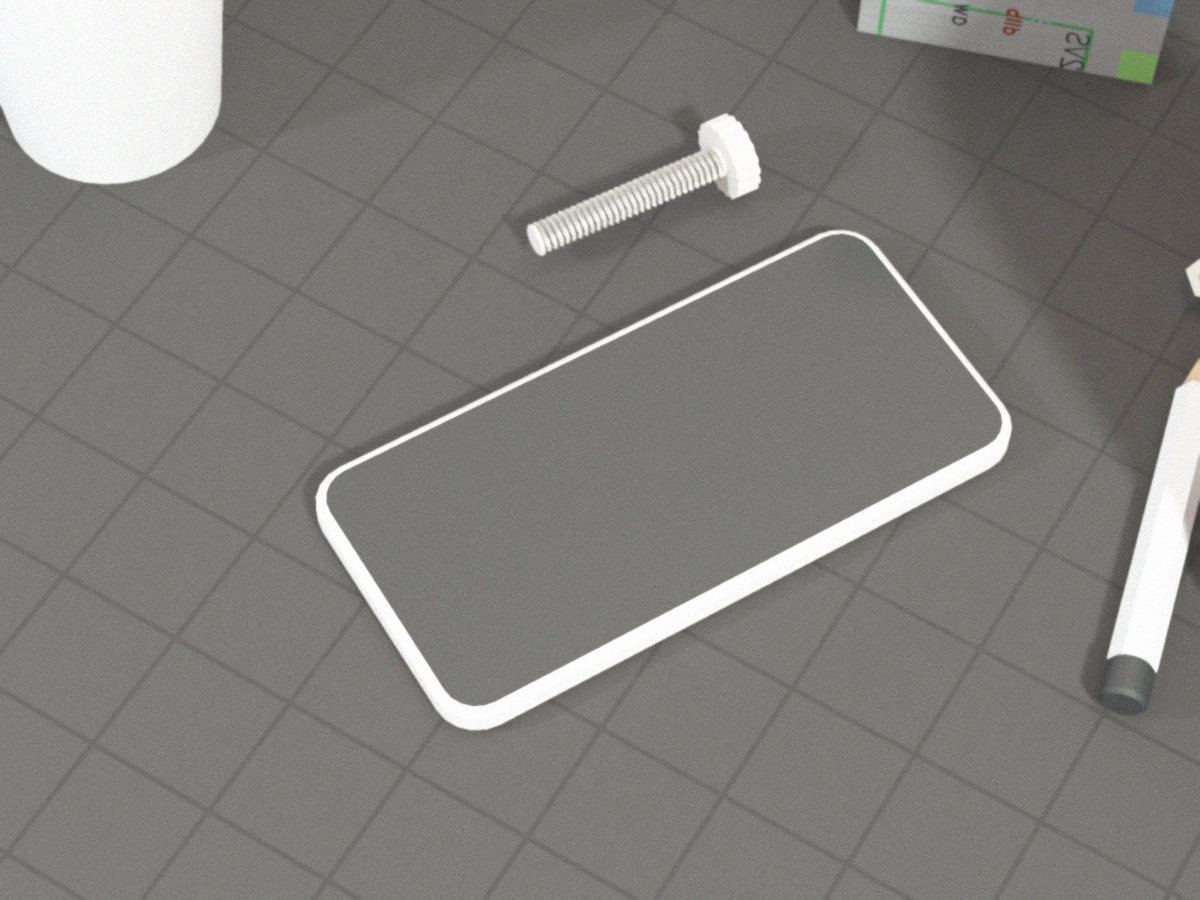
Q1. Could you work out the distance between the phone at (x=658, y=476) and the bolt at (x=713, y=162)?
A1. approximately 85 mm

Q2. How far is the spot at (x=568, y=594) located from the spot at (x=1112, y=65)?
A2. approximately 201 mm

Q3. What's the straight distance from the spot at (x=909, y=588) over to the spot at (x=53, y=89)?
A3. approximately 223 mm

